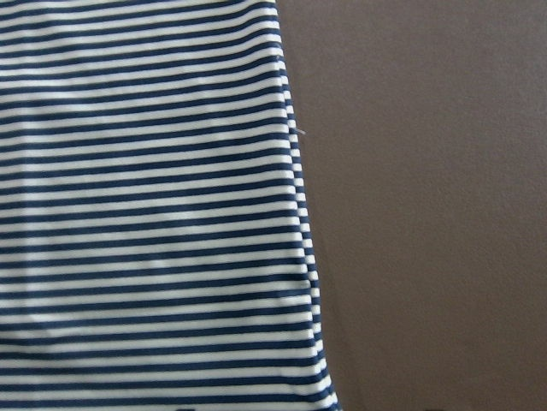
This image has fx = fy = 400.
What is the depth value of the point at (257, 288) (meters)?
0.159 meters.
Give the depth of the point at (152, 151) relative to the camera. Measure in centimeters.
17.2 centimeters.
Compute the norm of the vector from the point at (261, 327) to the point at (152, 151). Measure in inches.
3.5 inches.
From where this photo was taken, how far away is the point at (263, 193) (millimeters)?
165 millimeters.
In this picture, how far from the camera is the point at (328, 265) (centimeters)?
16.2 centimeters.
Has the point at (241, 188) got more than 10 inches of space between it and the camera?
No.
